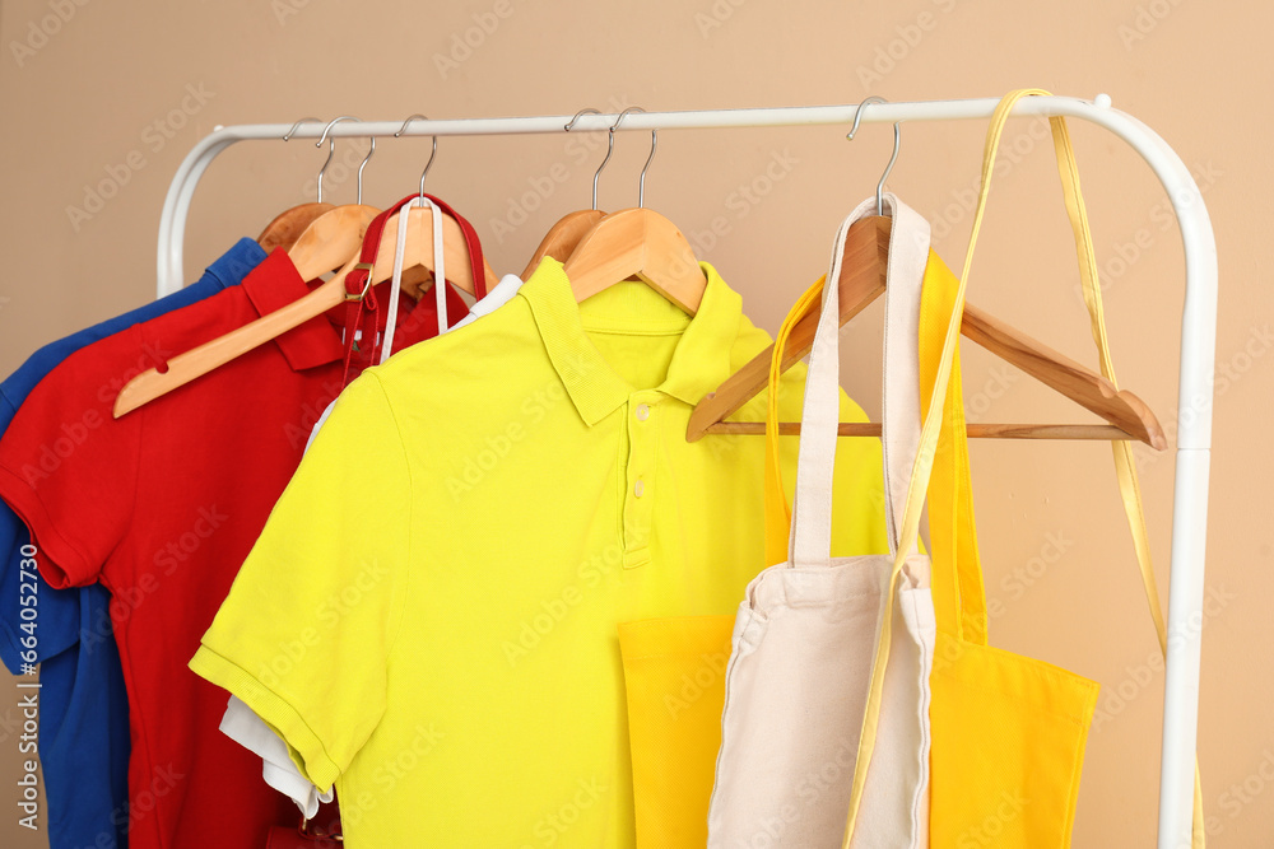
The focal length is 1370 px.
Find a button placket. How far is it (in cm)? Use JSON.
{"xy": [640, 477], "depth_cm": 118.1}
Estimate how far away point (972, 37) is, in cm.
144.7
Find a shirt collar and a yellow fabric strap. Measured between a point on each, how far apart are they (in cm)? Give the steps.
Shirt collar: at (593, 367), depth ≈ 116.7 cm
Yellow fabric strap: at (773, 458), depth ≈ 107.2 cm
Offset across the image ≈ 16.4 cm
Depth offset = 116.7 - 107.2 = 9.5 cm
Total distance = sqrt(offset across the image^2 + depth offset^2) = sqrt(16.4^2 + 9.5^2) = 19.0 cm
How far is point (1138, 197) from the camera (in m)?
1.350
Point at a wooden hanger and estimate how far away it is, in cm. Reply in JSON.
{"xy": [972, 327], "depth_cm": 105.4}
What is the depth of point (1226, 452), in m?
1.299
